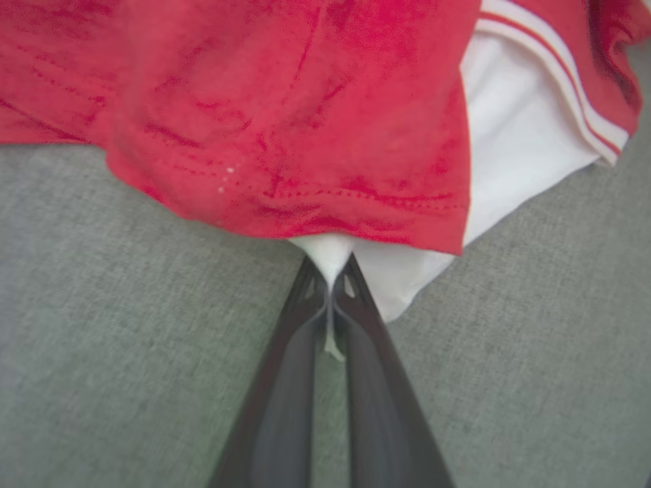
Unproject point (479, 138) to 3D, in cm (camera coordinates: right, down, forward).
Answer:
(4.9, -3.4, 10.4)

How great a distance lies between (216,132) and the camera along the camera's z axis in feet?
0.272

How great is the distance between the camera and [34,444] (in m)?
0.095

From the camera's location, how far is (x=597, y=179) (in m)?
0.130

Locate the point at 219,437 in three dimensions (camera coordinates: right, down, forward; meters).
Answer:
(-0.033, 0.060, 0.102)

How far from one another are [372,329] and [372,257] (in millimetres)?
30

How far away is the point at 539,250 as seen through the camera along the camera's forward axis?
4.85 inches

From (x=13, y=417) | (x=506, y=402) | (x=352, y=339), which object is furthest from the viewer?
(x=506, y=402)

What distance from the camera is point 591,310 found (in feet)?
0.422

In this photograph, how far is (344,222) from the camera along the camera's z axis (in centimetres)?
8.5

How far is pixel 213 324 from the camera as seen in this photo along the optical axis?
4.07 inches

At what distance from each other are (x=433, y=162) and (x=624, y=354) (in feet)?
0.397

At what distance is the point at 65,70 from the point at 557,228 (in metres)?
0.176

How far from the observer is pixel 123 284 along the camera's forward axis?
0.330ft

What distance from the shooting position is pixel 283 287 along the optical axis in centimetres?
10.7

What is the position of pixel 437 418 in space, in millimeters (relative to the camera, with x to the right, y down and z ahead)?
(38, 60, 115)

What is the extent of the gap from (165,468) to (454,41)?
15.2 centimetres

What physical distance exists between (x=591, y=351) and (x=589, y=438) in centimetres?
3.5

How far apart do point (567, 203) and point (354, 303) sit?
10.2cm

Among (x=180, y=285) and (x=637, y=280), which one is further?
(x=637, y=280)

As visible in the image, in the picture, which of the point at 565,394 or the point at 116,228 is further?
the point at 565,394

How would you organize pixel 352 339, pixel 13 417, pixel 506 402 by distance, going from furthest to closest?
pixel 506 402 > pixel 13 417 > pixel 352 339

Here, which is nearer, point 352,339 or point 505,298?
point 352,339
